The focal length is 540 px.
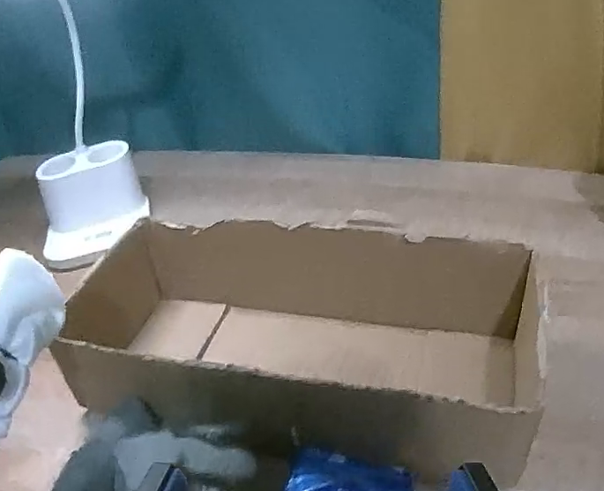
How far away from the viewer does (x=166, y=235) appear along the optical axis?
361 mm

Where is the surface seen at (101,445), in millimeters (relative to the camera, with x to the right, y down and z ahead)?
(-95, 90, 230)

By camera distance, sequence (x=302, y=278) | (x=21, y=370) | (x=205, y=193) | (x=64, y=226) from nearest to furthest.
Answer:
(x=21, y=370) → (x=302, y=278) → (x=64, y=226) → (x=205, y=193)

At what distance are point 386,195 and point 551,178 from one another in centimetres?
17.3

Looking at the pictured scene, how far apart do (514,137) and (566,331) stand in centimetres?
25.5

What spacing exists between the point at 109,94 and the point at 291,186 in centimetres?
26.6

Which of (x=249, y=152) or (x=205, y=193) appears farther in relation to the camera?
(x=249, y=152)

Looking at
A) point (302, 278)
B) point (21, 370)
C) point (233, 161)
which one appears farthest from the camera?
point (233, 161)

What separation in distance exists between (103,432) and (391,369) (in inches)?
6.54

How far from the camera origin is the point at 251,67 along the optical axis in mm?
549

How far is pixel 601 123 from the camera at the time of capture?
47.6 cm

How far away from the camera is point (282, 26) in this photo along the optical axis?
1.675ft

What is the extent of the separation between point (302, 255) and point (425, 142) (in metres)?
0.28

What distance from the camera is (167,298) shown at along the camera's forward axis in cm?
38.6

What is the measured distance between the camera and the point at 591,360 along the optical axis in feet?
0.98

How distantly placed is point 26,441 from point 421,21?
0.47 m

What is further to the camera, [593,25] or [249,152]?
[249,152]

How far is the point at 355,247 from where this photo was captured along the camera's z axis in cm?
32.3

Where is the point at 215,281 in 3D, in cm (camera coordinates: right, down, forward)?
(-5.9, 2.4, 36.7)

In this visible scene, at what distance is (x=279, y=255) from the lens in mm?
342

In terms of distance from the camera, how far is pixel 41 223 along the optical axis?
0.53 m

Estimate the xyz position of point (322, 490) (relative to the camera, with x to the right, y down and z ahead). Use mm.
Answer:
(8, 100, 208)

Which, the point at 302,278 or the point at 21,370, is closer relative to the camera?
the point at 21,370
